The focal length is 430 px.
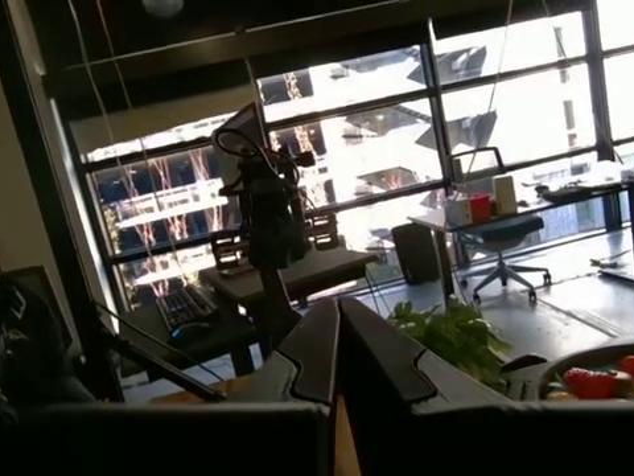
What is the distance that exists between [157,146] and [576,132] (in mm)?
3828

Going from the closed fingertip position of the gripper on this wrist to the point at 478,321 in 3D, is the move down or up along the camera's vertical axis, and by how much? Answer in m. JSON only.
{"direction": "down", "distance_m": 0.094}

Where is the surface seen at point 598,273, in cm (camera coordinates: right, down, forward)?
(220.2, 27.5, 339.3)

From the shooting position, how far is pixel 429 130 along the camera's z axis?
12.995 ft

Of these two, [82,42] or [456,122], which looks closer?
[82,42]

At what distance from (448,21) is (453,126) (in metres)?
0.914

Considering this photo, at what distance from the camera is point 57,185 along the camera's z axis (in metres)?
0.735

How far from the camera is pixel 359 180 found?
4.004 metres

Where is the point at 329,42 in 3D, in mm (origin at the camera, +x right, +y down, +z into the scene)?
(106, -1665, 3646)

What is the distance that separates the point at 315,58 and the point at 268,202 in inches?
136.78

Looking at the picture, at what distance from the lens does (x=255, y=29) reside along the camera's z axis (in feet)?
11.268

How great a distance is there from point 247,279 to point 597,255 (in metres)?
3.346

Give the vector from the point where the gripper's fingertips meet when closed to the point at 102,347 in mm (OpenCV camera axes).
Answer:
(-407, 185, 670)

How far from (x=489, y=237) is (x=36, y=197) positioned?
10.002 feet

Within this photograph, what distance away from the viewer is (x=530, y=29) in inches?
154.35

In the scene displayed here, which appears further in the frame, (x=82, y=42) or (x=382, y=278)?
(x=382, y=278)

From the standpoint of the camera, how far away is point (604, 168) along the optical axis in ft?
9.483

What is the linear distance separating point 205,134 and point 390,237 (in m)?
1.923

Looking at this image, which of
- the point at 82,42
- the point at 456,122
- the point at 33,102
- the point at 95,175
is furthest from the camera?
the point at 456,122

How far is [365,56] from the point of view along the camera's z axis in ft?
12.506

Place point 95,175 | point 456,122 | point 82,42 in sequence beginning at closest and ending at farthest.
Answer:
point 82,42 < point 95,175 < point 456,122

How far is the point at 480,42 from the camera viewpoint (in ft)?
12.807

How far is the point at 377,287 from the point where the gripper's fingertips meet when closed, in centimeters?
404.4

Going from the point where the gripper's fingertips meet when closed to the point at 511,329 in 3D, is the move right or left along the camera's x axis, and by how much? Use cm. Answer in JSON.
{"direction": "right", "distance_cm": 126.8}

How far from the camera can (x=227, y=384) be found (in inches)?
39.70

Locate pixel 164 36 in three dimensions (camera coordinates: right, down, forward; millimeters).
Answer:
(-1212, -1599, 3329)
